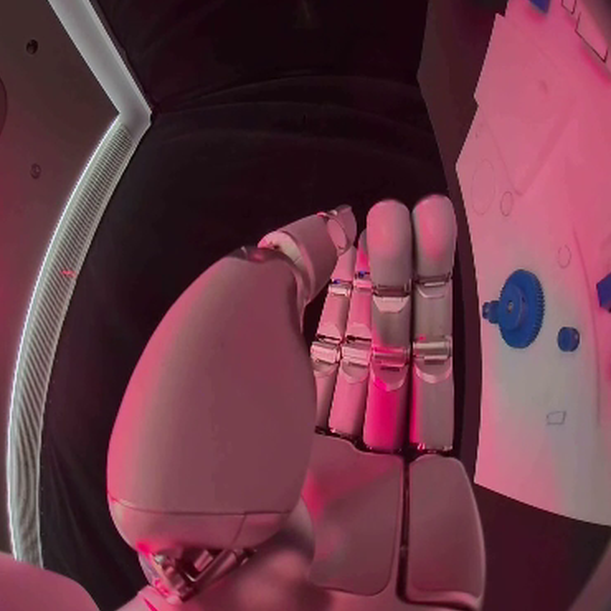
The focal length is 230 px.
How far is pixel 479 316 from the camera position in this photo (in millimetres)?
252

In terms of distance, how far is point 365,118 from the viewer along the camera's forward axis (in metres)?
0.752

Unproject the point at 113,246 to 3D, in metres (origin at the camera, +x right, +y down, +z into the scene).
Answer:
(-0.998, -0.246, 0.877)

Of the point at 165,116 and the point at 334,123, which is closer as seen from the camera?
the point at 334,123

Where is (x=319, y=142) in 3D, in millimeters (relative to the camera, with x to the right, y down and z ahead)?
(60, -481, 746)

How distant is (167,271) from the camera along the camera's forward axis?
726mm

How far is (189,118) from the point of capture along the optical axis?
3.478 ft

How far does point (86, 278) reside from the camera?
86.8cm

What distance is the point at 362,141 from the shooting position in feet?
2.350

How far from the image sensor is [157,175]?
0.948 m

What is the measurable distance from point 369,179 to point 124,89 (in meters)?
1.861

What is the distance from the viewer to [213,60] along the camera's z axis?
0.979 metres

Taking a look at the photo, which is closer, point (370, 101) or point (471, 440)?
point (471, 440)

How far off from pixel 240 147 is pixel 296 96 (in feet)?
1.132

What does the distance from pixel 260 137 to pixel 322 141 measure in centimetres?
27.5

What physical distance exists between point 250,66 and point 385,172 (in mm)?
1011

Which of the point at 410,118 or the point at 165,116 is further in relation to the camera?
the point at 165,116

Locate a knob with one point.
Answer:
(519,303)
